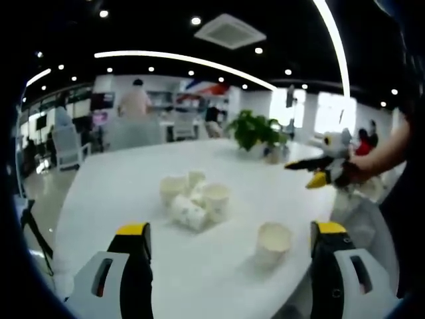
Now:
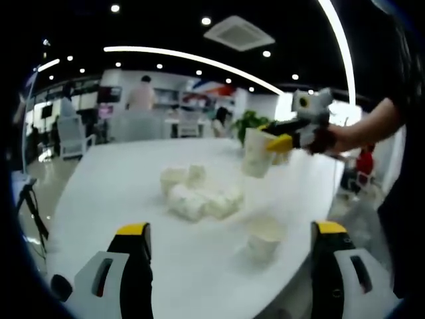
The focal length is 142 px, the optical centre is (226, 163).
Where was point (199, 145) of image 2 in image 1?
[196, 148]
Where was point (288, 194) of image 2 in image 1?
[289, 194]
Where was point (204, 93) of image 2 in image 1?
[197, 93]
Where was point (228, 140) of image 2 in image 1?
[225, 141]
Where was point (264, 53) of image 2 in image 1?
[256, 50]
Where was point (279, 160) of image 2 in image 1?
[278, 158]
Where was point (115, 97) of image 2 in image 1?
[108, 103]
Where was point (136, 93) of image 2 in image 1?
[129, 97]
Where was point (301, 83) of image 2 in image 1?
[295, 78]
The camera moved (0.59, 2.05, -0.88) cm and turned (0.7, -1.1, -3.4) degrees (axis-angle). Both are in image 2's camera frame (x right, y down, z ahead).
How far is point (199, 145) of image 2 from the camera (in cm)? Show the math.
Same point in image 1: (196, 148)
Lens distortion: small
With the camera's turn undone = (196, 148) rotated by (-0.7, 1.1, 3.4) degrees = (200, 148)
Disparity in y = 148 − 145 = 3 px, too small to triangulate
Depth ≈ 108.5 cm
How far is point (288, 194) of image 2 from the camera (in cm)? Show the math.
Same point in image 1: (289, 194)
Lens distortion: too large to triangulate
Depth ≈ 51.5 cm
